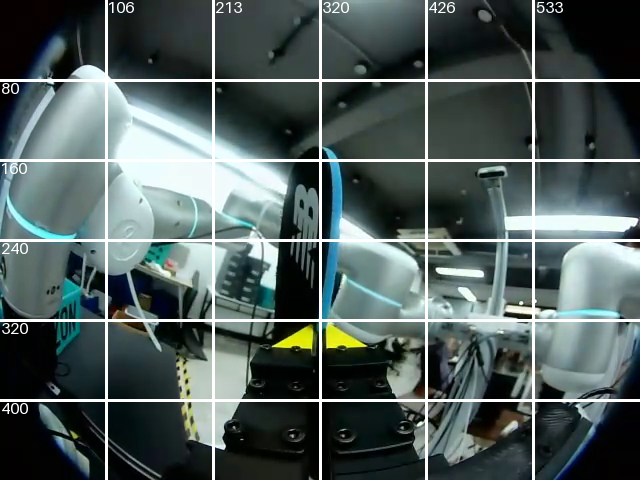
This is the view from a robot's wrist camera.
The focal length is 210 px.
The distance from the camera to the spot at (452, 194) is 9 ft.
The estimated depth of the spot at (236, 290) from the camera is 8 ft.
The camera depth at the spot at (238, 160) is 9 ft.
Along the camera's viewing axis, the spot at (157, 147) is 7 ft out.
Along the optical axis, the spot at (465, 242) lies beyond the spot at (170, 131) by 5 ft.
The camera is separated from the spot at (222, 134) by 8 ft.
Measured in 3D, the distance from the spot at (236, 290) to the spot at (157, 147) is 8 ft.
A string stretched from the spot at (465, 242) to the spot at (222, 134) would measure 16 ft.
